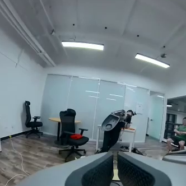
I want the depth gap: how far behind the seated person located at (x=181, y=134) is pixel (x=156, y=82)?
Relative to the camera, pixel (x=156, y=82) is deeper than the seated person located at (x=181, y=134) by 2.01 m.
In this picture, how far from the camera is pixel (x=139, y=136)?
Pixel (x=139, y=136) has a depth from the camera of 2.80 m.
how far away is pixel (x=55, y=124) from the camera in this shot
The camera is separated from pixel (x=55, y=124) by 3.12 m.
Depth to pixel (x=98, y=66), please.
From the viewpoint of this photo, pixel (x=98, y=66) is 3.61 m away.
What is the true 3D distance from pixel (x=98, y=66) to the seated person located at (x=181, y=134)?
The distance from pixel (x=98, y=66) to the seated person located at (x=181, y=134) is 3.87 m.
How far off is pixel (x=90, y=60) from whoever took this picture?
Seen from the camera, pixel (x=90, y=60) lies at a depth of 3.69 m.
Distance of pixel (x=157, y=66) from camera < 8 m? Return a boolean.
true
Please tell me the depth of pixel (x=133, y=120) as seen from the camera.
In camera coordinates, pixel (x=133, y=120) has a depth of 2.98 m.
